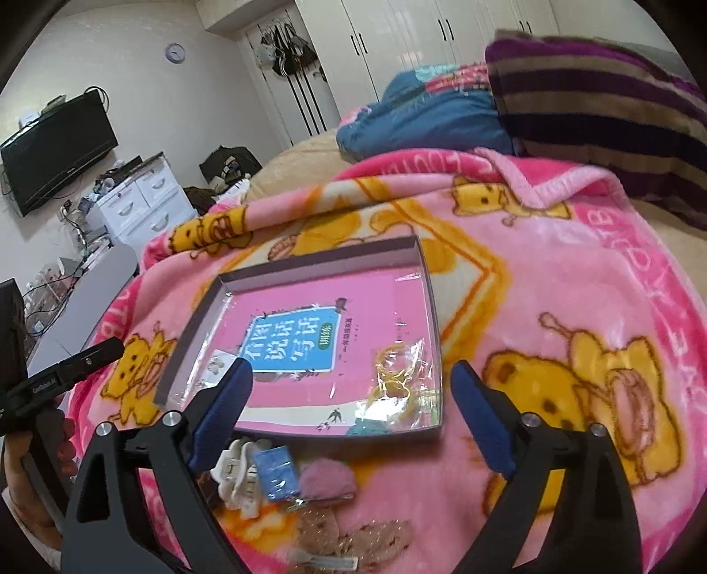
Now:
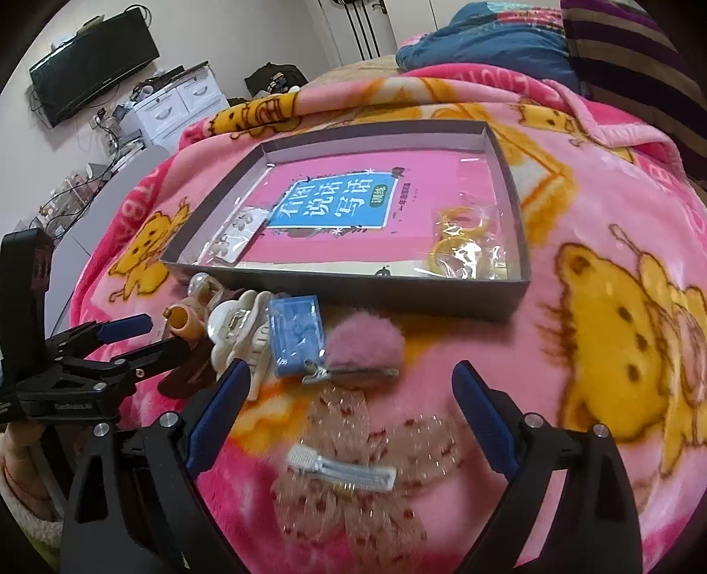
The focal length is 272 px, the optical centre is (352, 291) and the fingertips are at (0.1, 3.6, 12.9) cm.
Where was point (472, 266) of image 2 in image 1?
[402, 409]
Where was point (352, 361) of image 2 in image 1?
[318, 495]
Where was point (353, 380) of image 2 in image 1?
[323, 502]
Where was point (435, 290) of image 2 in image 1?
[371, 440]
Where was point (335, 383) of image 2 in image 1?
[311, 505]
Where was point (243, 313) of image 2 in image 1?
[236, 461]
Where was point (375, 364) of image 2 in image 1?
[335, 494]
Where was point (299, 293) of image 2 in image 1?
[273, 441]
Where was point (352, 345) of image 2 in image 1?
[316, 486]
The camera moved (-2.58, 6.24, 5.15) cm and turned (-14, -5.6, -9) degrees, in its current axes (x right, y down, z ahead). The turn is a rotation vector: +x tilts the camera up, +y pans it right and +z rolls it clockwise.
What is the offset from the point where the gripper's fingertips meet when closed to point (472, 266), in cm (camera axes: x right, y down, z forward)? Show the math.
Same point in image 1: (402, 409)
Lens distortion: too large to triangulate
Estimated depth ≈ 15.4 cm
Right of the camera ≈ 7.4 cm
Down from the camera ≈ -1.6 cm
From the fingertips = (right, down, depth) − fingertips = (7.4, -1.6, 15.4) − (0.1, 3.6, 12.9) = (7.3, -5.2, 2.5) cm
Would the fingertips close on that exact spot? no
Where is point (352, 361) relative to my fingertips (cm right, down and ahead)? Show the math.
Same point in image 1: (318, 495)
Lens distortion: too large to triangulate
Estimated depth ≈ 12.6 cm
Right of the camera = (x − centre x) × depth ÷ focal length = (352 − 352) × 12.6 ÷ 272 = 0.0 cm
Down from the camera = (y − centre y) × depth ÷ focal length = (361 − 291) × 12.6 ÷ 272 = 3.2 cm
From the fingertips = (right, down, depth) − fingertips = (0.0, 3.2, 12.6) − (0.1, 3.6, 12.9) = (-0.1, -0.4, -0.3) cm
Would the fingertips close on that exact spot? yes
